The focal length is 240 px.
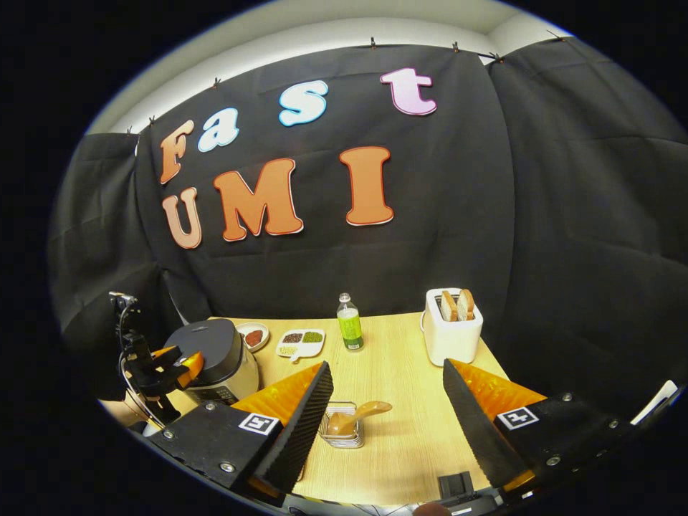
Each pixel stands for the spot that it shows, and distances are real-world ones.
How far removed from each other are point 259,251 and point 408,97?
35.55 inches

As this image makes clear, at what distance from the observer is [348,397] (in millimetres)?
466

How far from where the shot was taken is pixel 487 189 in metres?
0.70

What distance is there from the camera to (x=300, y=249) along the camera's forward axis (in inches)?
34.45

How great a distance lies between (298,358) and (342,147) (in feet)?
2.69

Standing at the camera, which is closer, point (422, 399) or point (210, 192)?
point (422, 399)

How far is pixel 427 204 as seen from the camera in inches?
29.87

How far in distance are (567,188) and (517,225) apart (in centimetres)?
29.8

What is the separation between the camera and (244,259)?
36.52 inches

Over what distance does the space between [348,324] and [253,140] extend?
858 mm

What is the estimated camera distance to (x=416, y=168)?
72.6cm

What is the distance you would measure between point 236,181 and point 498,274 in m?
1.16

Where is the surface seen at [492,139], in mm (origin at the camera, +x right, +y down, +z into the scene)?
(545, -536, 632)

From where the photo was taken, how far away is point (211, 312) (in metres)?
1.19

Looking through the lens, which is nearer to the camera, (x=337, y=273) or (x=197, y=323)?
(x=197, y=323)

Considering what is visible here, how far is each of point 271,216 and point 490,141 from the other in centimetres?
91.3

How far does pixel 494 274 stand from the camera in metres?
0.79

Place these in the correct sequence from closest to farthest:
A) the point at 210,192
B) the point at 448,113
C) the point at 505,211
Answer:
1. the point at 448,113
2. the point at 505,211
3. the point at 210,192

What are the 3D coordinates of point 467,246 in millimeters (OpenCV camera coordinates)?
(468, -51, 781)

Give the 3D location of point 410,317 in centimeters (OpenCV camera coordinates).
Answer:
(24.6, 25.9, 81.3)

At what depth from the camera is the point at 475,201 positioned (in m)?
0.72

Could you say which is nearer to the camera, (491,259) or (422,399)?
(422,399)

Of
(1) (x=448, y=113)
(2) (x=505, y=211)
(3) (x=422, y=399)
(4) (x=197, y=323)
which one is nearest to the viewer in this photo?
(3) (x=422, y=399)
